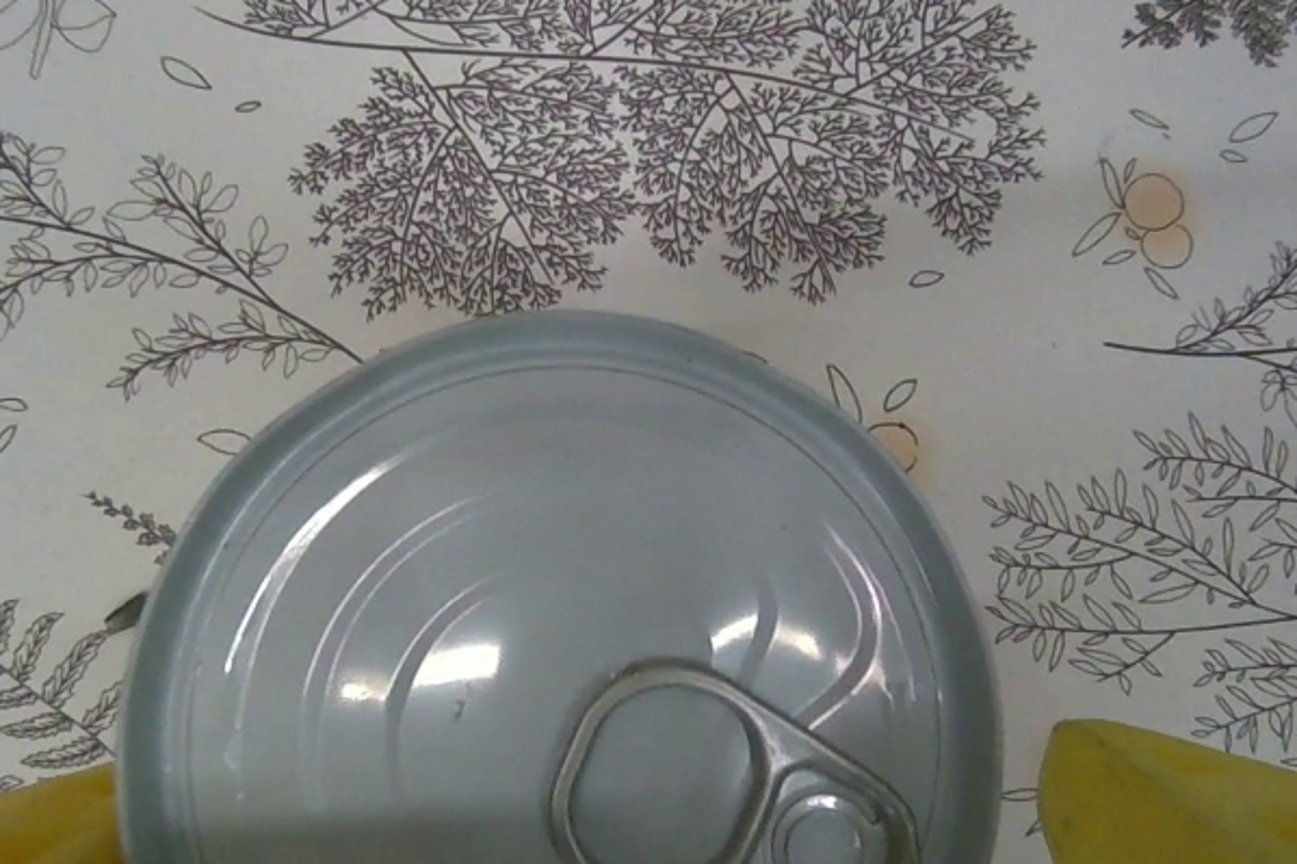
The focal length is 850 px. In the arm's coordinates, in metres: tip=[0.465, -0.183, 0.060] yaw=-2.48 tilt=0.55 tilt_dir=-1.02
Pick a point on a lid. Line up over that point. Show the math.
Lid: at (557, 661)
Where the gripper would land: (651, 771)
Gap right in the image ≈ -0.009 m
Gap up in the image ≈ 0.016 m
Image right, in the arm's axes = (cos(yaw), sin(yaw)) = (cos(-2.48), sin(-2.48)) = (-0.789, -0.614)
Image up, in the arm's axes = (-sin(yaw), cos(yaw)) = (0.614, -0.789)
Move = gap right × image right + gap up × image up = -0.009 × (-0.789, -0.614) + 0.016 × (0.614, -0.789) = (0.017, -0.007) m
New position = tip + move = (0.465, -0.183) + (0.017, -0.007) = (0.482, -0.190) m
Length of the move = √(0.017² + (-0.007)²) = 0.018 m
Lined up before the move (within 0.02 m)? 0.018 < 0.02, so yes
